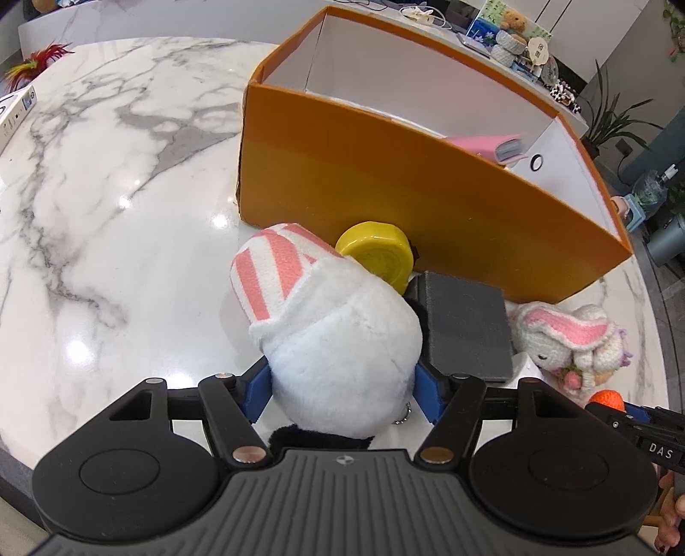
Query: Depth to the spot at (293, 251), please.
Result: 12.9 cm
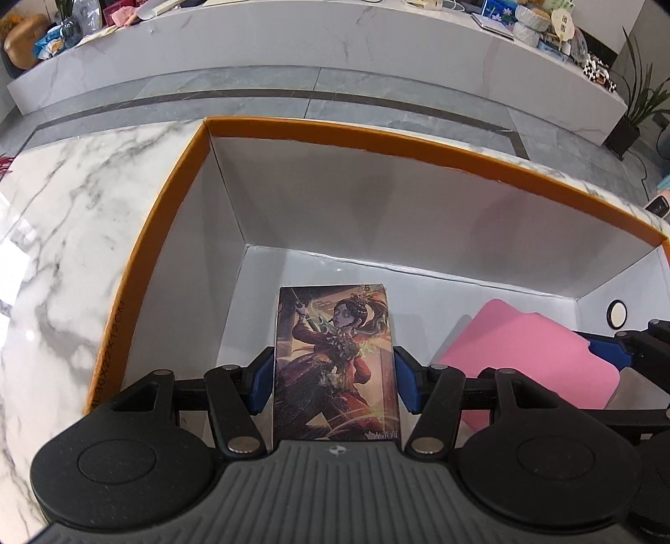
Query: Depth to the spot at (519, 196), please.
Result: 13.4 cm
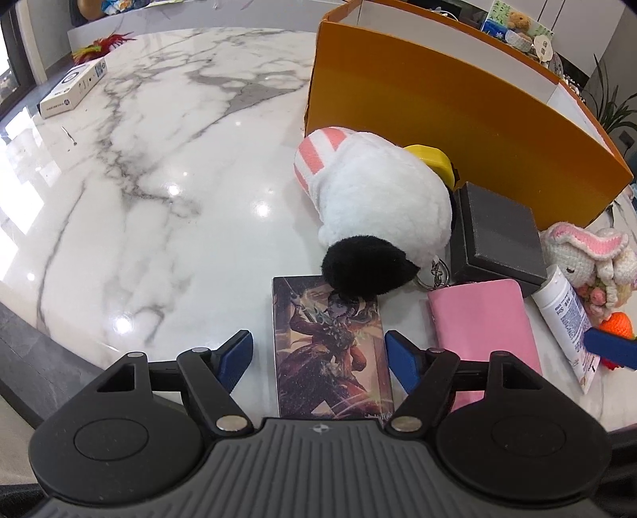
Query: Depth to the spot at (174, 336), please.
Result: 15.9 cm
